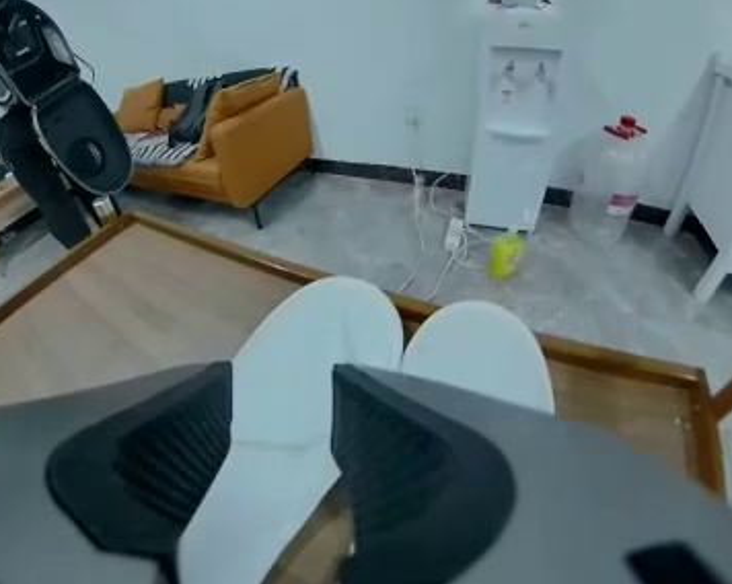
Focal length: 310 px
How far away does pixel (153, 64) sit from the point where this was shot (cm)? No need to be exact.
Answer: Roughly 144 cm.
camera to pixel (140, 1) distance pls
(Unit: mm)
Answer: 1067 mm, roughly.
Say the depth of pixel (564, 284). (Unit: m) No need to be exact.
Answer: Maybe 1.14 m.
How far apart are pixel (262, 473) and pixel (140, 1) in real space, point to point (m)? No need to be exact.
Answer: ~2.54 m
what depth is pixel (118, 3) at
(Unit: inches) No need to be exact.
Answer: Its depth is about 42 in.
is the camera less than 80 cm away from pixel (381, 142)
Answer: No.
